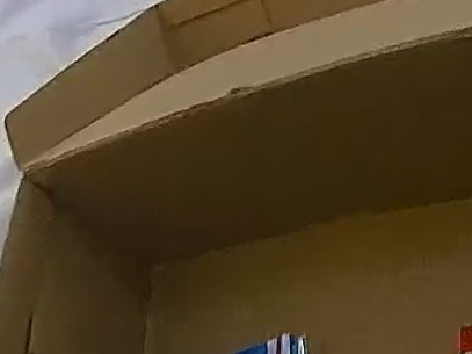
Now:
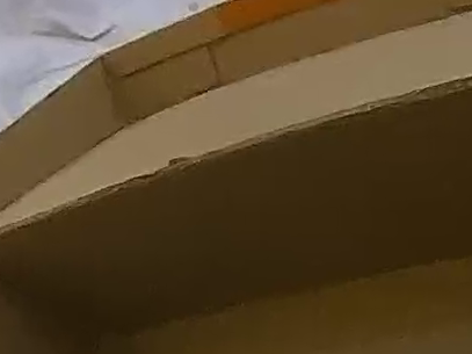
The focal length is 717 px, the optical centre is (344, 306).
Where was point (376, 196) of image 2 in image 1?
[418, 129]
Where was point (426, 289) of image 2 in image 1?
[461, 221]
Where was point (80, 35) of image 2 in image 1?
out of view
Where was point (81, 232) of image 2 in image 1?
[143, 157]
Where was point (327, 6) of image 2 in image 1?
out of view
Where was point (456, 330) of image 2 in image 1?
out of view
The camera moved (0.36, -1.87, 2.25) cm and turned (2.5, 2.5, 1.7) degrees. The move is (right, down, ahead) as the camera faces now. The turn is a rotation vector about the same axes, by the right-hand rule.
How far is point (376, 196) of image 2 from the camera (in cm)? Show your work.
In image 1: (418, 129)
Lens distortion: too large to triangulate
Depth ~ 25.7 cm
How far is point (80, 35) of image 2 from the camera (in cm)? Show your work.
In image 1: out of view, so can't triangulate
Depth ~ 60.2 cm
